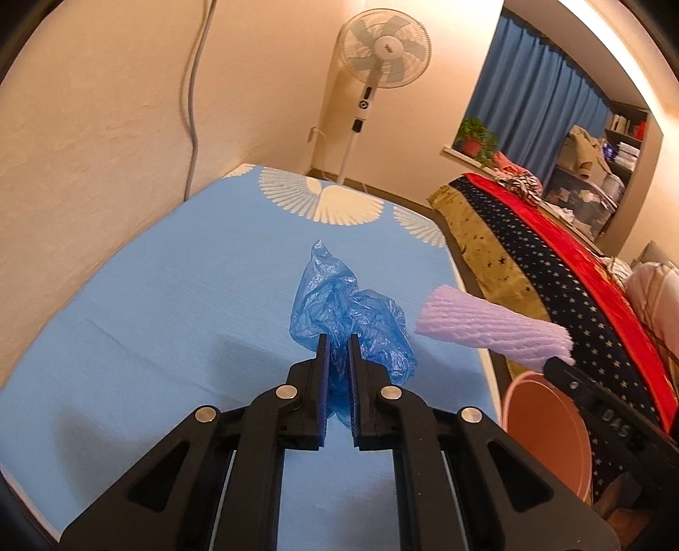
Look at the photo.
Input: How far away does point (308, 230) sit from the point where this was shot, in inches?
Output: About 15.8 inches.
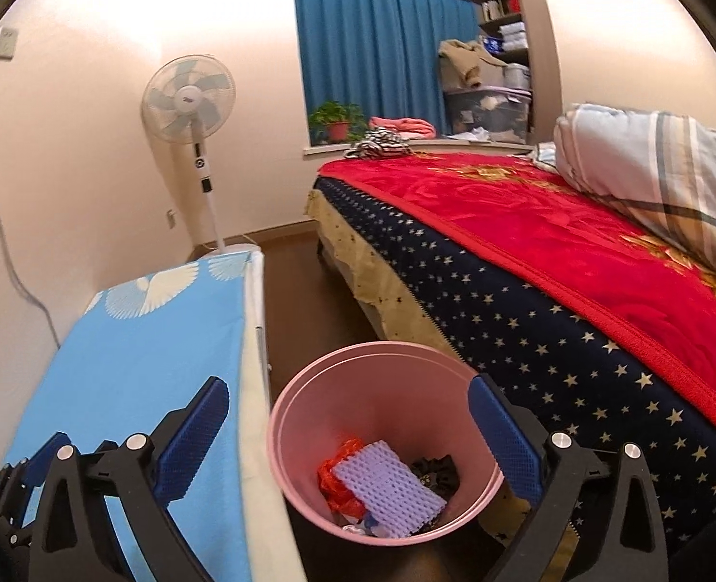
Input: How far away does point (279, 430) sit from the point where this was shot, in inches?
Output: About 10.9 inches.
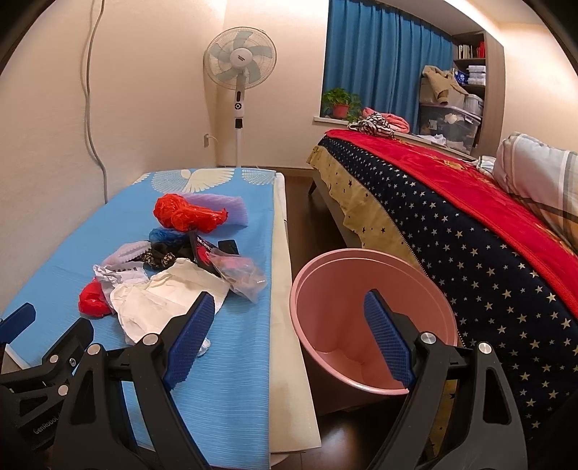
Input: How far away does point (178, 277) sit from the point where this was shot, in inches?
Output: About 9.1 inches.
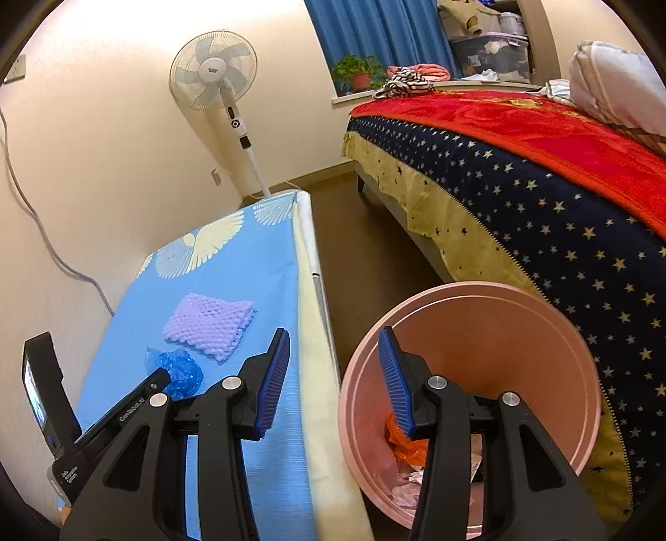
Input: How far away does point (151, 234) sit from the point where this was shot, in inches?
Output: About 24.6 inches.
